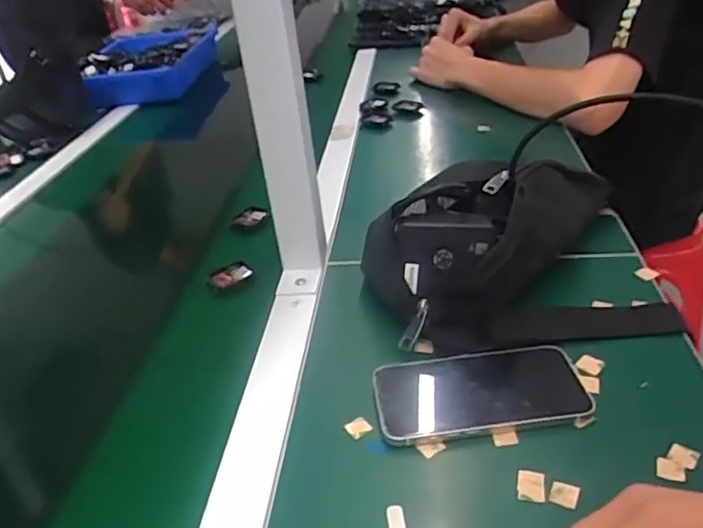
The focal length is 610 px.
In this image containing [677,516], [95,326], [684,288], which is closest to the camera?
[677,516]

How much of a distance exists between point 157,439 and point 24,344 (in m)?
1.199

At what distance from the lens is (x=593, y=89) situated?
86.9 cm

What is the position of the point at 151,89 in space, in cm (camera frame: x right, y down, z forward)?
(-39.0, -34.0, 118.5)

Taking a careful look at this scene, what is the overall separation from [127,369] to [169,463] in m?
1.298

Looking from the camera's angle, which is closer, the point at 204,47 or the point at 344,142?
the point at 344,142

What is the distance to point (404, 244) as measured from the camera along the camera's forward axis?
0.488 meters

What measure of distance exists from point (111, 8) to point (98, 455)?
7.138ft

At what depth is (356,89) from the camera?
139.4cm

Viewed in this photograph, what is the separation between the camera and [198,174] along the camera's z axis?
5.267 ft

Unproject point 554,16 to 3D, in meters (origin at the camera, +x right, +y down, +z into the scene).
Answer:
(0.451, -0.550, 1.353)

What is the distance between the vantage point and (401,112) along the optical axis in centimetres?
98.6

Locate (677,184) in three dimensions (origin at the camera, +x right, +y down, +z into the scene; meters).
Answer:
(0.599, -0.146, 1.121)

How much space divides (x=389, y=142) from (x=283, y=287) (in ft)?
1.259

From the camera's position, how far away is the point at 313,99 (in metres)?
1.315

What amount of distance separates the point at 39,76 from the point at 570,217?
0.904 metres

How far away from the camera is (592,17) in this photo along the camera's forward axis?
1205mm

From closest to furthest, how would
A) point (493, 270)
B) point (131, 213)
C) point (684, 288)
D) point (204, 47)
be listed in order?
1. point (493, 270)
2. point (684, 288)
3. point (204, 47)
4. point (131, 213)

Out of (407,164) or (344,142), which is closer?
(407,164)

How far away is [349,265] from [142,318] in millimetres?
1608

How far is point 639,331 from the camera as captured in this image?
490 mm

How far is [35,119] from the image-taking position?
3.649 feet

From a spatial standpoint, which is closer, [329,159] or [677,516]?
[677,516]
